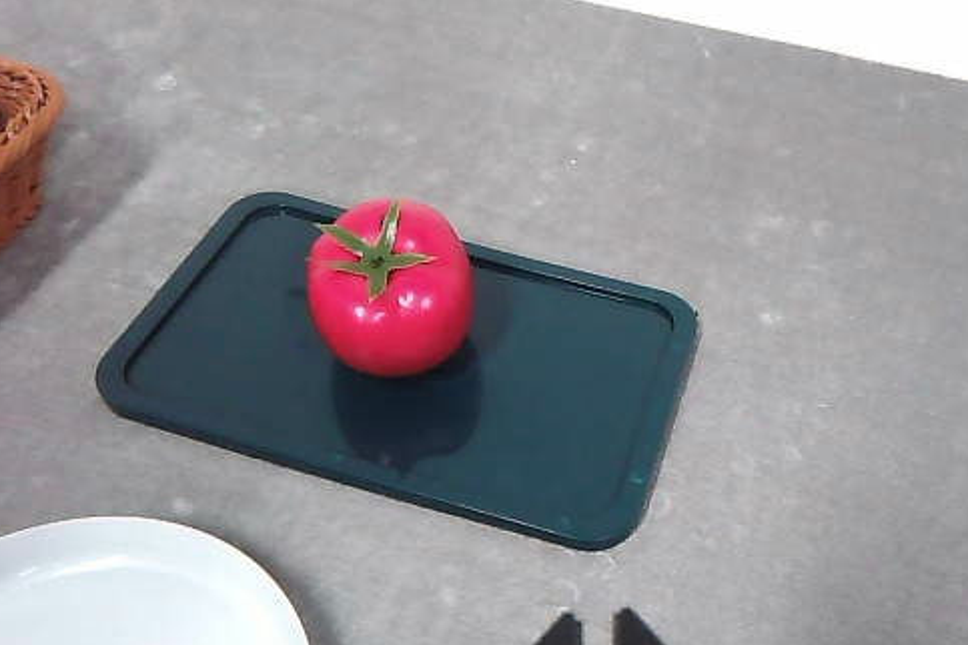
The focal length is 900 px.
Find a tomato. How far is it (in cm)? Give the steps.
Location: (387, 273)
Edge pixels: (389, 201), (389, 375)
Size in the image = 375 - 201 = 174 px
Real size ~ 8.1 cm
Distance = focal length * real size / size in the image = 900 * 8.1 / 174 = 41.9 cm
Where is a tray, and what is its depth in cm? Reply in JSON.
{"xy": [534, 433], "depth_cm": 43.4}
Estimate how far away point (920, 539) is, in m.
0.418
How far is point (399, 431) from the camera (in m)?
0.429
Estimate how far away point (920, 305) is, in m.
0.512
